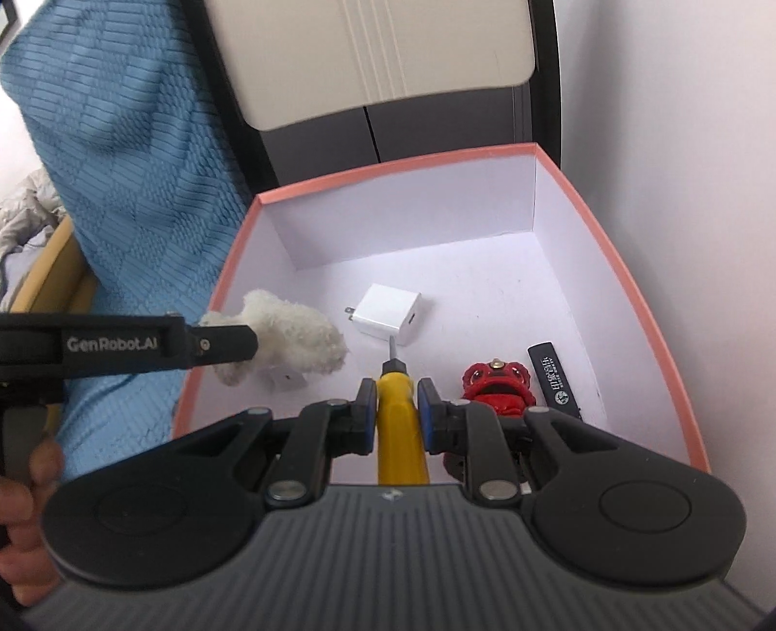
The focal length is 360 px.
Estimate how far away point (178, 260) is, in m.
0.45
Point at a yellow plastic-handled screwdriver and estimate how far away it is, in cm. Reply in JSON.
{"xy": [400, 441], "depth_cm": 11.1}
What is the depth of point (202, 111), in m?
0.31
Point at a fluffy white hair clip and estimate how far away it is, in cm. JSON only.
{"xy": [297, 338], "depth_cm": 18.4}
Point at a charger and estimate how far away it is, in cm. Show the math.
Position in the image: (386, 312)
Opposite edges: (355, 307), (416, 320)
Size in pixels = √((416 − 355)² + (320 − 307)²) = 62 px
Actual size ≈ 6.0 cm
Distance = focal length × actual size / size in pixels = 360 × 6.0 / 62 = 34.8 cm
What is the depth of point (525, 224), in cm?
39.9
